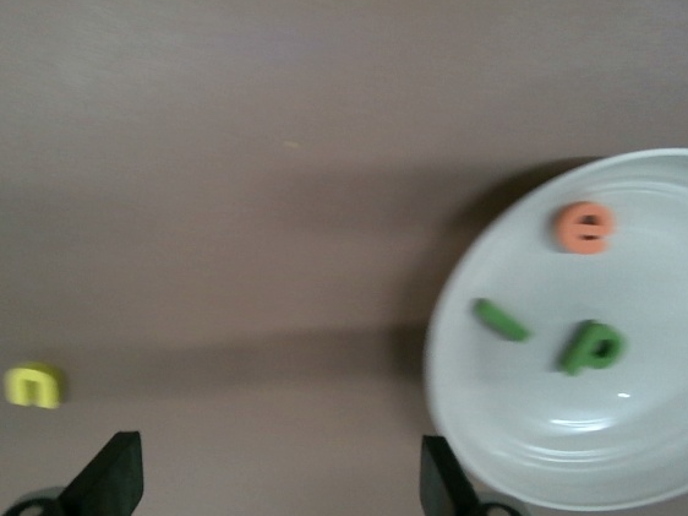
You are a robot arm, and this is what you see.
the beige plate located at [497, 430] left/right from fingers:
11.5 centimetres to the right
fingers to the beige plate forward along the tool axis:
10.0 centimetres
